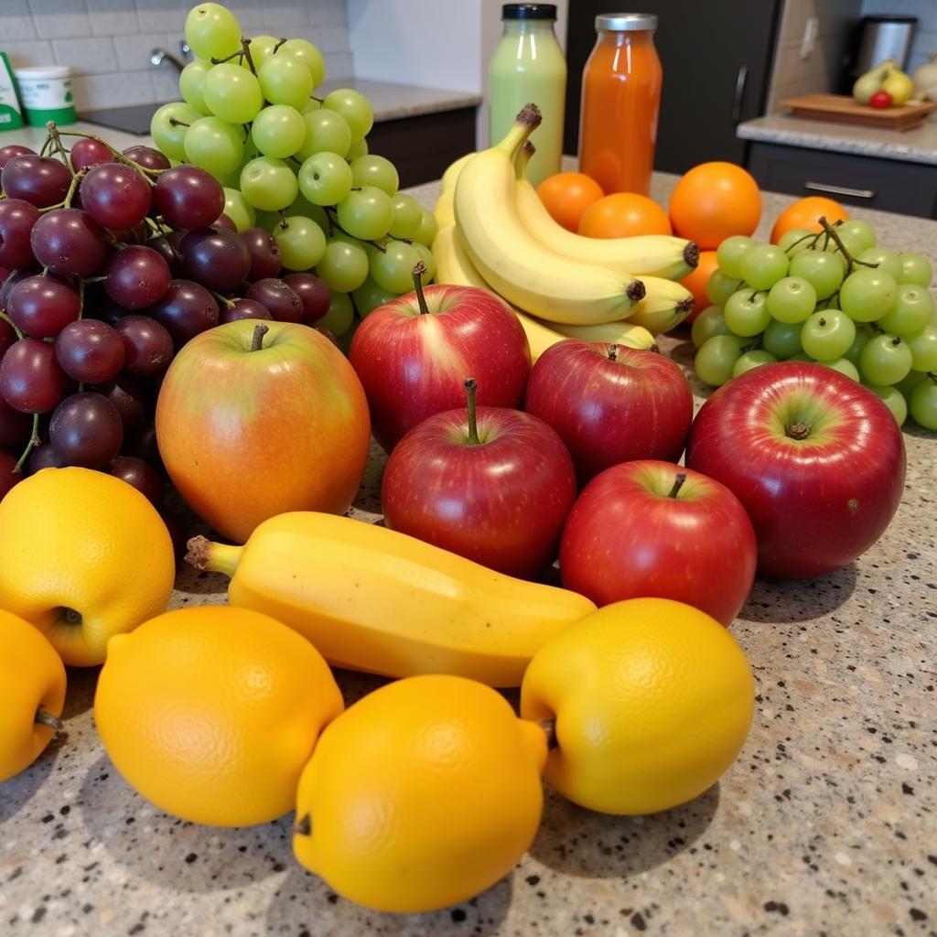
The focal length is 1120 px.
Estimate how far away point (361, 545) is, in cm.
40.9
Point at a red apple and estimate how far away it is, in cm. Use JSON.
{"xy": [262, 425], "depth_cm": 44.7}
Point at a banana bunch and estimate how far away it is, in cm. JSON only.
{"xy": [554, 255], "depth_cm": 58.7}
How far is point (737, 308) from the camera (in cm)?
58.4
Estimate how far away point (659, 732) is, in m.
0.353
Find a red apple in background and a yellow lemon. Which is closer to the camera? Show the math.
Red apple in background: pixel (803, 463), depth ≈ 44.3 cm
Yellow lemon: pixel (421, 794), depth ≈ 32.7 cm
Depths: 32.7 < 44.3
Answer: yellow lemon
